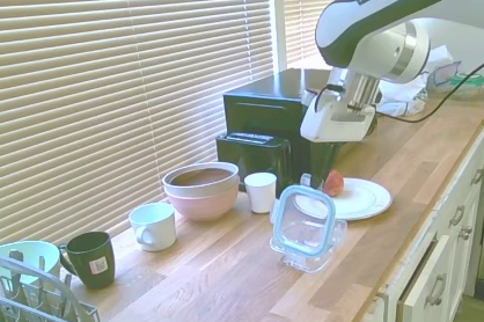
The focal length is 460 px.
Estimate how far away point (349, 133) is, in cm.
84.8
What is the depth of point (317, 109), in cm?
74.9
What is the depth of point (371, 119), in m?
0.890
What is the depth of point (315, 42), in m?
0.676
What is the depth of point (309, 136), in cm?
76.2
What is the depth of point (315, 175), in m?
0.870
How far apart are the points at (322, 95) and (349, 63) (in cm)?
8.7
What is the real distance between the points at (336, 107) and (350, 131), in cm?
9.5
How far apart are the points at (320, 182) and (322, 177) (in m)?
0.011
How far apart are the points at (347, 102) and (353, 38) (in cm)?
18.1
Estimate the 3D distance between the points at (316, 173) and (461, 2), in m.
0.418
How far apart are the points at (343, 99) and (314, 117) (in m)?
0.070
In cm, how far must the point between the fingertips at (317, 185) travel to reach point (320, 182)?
1.6
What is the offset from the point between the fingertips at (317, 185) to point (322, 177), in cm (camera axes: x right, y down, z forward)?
0.7, -1.4, -2.2
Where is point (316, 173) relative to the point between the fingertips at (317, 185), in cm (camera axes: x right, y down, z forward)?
-0.3, -2.3, -1.6
